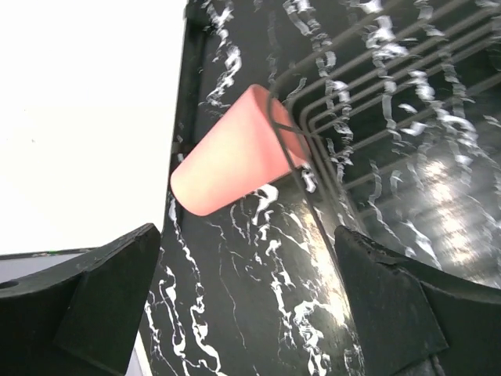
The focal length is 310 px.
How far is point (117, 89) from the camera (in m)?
0.31
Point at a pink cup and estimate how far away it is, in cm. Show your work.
Pixel: (239, 157)
Edge pixels: (208, 133), (264, 184)
Span in pixels = sqrt((264 - 208)^2 + (184 - 133)^2) = 76 px
Real span ≈ 7.3 cm
Depth = focal length * real span / span in pixels = 310 * 7.3 / 76 = 29.8 cm
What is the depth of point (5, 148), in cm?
26.3
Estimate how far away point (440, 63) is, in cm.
27.5
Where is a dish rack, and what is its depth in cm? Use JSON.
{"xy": [442, 37], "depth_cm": 27.0}
